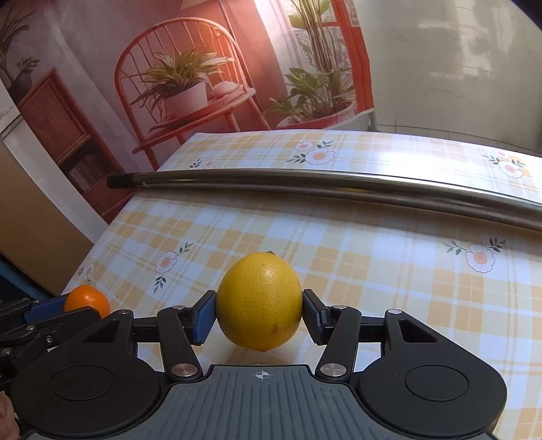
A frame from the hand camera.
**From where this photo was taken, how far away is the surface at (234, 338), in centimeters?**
about 12.7 cm

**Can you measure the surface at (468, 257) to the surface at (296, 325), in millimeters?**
about 163 mm

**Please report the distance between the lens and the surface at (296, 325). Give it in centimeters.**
about 12.9 cm

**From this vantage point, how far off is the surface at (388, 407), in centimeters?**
about 3.9 cm

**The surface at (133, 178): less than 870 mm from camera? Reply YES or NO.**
YES

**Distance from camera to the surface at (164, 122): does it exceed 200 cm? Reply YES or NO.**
NO

